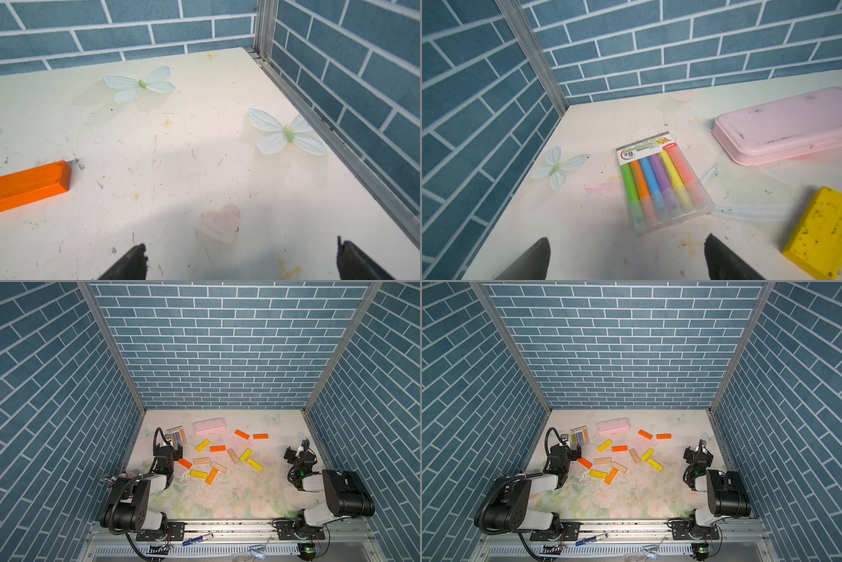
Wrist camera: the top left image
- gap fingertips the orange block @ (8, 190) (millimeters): 220
